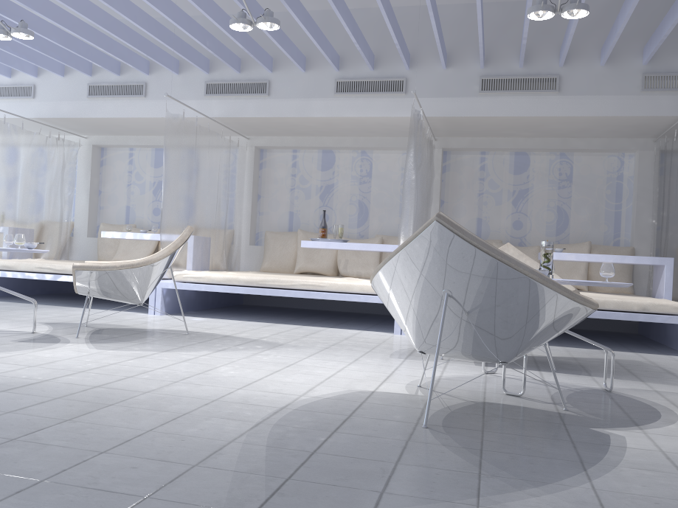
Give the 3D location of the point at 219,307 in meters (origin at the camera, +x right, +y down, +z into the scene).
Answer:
(-1.29, 0.58, 7.00)

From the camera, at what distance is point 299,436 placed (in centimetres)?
208

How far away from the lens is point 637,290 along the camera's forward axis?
22.2 ft

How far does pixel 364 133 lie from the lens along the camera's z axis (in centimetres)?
724

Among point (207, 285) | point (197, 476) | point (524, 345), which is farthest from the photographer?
point (207, 285)

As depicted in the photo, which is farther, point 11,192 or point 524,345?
point 11,192

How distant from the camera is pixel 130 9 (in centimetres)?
533

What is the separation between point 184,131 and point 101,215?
2.84m

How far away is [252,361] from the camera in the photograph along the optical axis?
3506mm

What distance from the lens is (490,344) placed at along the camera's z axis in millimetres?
2458

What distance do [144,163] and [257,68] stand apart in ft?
7.93

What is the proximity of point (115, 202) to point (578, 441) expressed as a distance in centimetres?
731

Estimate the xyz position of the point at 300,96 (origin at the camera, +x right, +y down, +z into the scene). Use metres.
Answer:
(-0.39, -1.59, 6.60)

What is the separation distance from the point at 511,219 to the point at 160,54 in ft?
13.4

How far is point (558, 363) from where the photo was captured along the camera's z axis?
4149 mm

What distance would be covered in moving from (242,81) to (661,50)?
155 inches

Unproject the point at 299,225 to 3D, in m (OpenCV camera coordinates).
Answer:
(-0.47, -0.34, 7.82)

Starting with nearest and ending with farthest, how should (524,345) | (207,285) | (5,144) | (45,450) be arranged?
(45,450)
(524,345)
(207,285)
(5,144)

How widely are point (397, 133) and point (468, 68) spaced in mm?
1181

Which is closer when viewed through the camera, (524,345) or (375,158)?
(524,345)

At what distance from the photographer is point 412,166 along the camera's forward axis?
5392 millimetres

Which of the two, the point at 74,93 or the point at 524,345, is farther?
the point at 74,93

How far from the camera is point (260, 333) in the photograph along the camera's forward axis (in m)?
4.83
